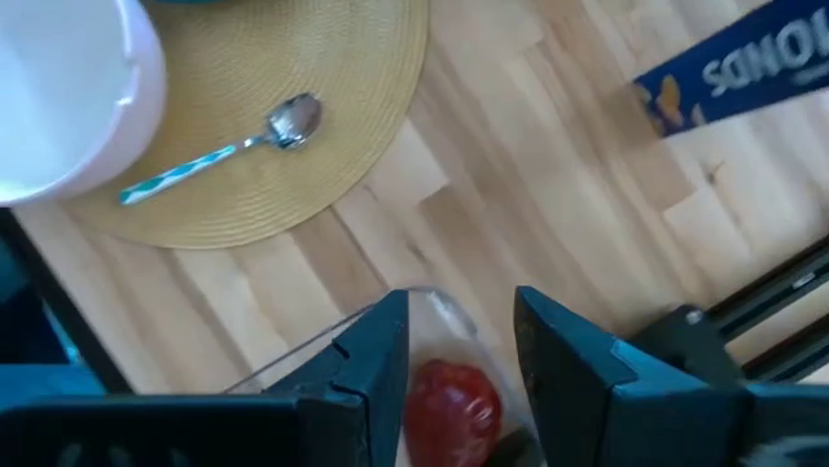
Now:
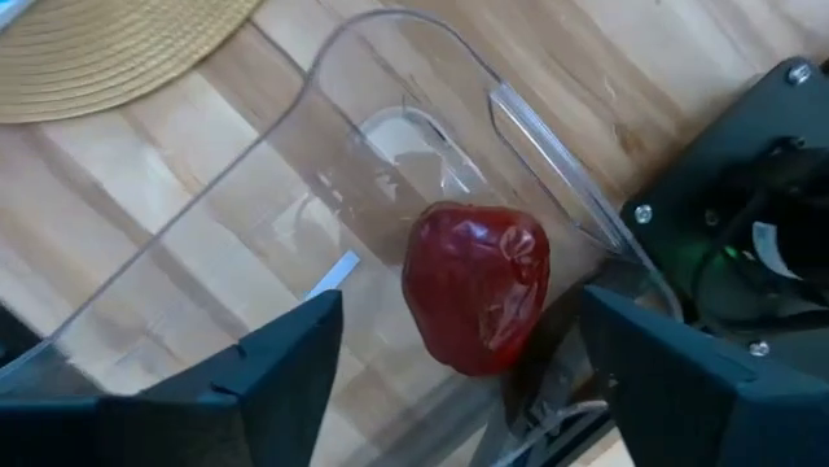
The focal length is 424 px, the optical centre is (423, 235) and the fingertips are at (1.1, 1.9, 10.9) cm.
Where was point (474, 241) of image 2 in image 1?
[451, 405]
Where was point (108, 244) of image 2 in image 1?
[199, 336]
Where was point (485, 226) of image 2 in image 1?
[460, 394]
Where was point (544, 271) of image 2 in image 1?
[496, 429]
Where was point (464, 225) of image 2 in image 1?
[447, 391]
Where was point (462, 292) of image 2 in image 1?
[438, 437]
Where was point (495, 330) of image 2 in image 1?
[455, 466]
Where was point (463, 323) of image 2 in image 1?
[436, 458]
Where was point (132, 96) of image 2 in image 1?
[240, 243]
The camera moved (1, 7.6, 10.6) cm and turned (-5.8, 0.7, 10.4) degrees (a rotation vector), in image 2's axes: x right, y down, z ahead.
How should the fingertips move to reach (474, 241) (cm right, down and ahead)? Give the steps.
Same point in image 1: (451, 405)
Lens distortion: small
Corrected for the turn = (451, 405) rotated by (5.8, -0.7, -10.4) degrees = (470, 350)
Shift in y = 350 - 241 = 109 px
Pixels from centre = 350 - 235 = 115 px
Depth = (focal length * move down - pixels from centre * move ahead) / shift = (424 * 7.6 - 115 * 10.6) / 109 = (3222.4 - 1219) / 109 = 2003.4 / 109 = 18.4 cm
Right of the camera = (x - centre x) * depth / focal length = (474 - 423) * 18.4 / 424 = 2.2 cm
Down from the camera = (y - centre y) * depth / focal length = (241 - 235) * 18.4 / 424 = 0.3 cm
From the fingertips = (right, down, depth) - fingertips = (2.2, 0.3, 18.4) - (1.1, 1.9, 10.9) = (1.1, -1.6, 7.5) cm
Is that point where the fingertips would close? no
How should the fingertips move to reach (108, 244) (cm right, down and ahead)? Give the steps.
Same point in image 1: (199, 336)
Lens distortion: small
Corrected for the turn = (199, 336) rotated by (5.8, -0.7, -10.4) degrees = (215, 331)
Shift in x = 215 - 108 = 107 px
Pixels from centre = 215 - 423 = -208 px
Depth = (focal length * move right - pixels from centre * move ahead) / shift = (424 * 1 - (-208) * 10.6) / 107 = (424 - (-2204.8)) / 107 = 2628.8 / 107 = 24.6 cm
Right of the camera ≈ -18.6 cm
Down from the camera ≈ 0.5 cm
From the fingertips = (right, down, depth) - fingertips = (-18.6, 0.5, 24.6) - (1.1, 1.9, 10.9) = (-19.7, -1.4, 13.7) cm
Is that point where the fingertips would close? no
